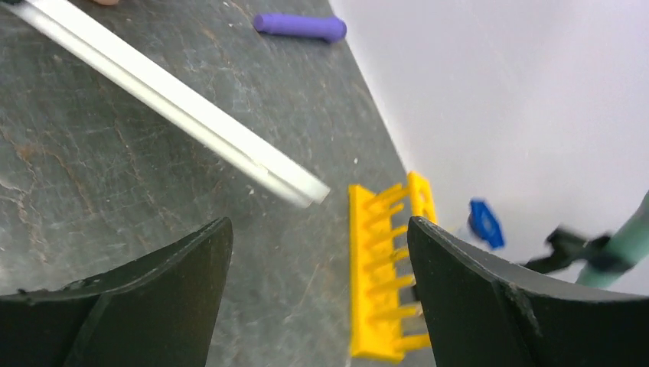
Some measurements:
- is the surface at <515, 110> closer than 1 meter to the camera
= yes
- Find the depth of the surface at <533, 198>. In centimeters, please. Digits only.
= 53.3
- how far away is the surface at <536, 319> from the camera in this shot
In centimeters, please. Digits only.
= 6.0
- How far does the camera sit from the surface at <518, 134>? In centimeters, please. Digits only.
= 54.8
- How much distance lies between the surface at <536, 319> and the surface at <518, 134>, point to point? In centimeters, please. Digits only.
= 57.6
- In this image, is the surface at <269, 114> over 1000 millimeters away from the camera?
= no
